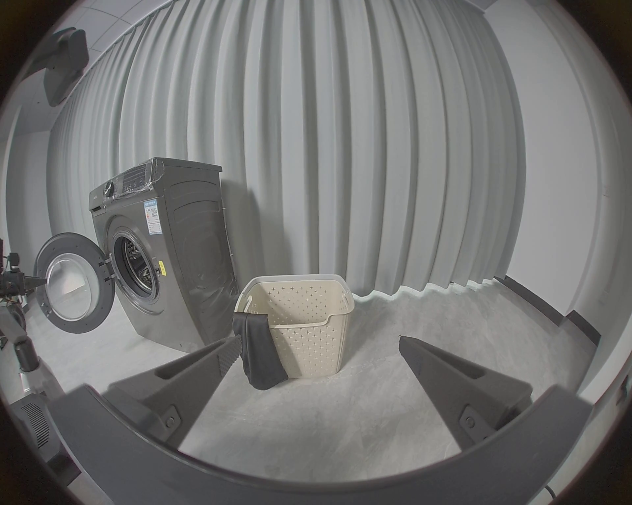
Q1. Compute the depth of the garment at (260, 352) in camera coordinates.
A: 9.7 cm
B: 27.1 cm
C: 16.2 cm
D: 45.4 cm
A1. D

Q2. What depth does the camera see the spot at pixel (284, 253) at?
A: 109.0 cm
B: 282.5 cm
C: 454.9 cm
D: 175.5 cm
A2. A

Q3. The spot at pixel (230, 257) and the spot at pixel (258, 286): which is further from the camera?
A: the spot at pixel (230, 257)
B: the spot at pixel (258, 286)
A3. A

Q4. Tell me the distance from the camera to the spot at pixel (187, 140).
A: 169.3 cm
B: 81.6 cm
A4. B

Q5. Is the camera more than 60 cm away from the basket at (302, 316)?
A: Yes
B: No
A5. A

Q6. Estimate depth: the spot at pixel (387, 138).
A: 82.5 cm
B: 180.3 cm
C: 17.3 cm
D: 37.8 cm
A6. A

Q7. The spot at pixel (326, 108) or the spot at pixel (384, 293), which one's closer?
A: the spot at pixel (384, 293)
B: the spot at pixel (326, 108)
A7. B

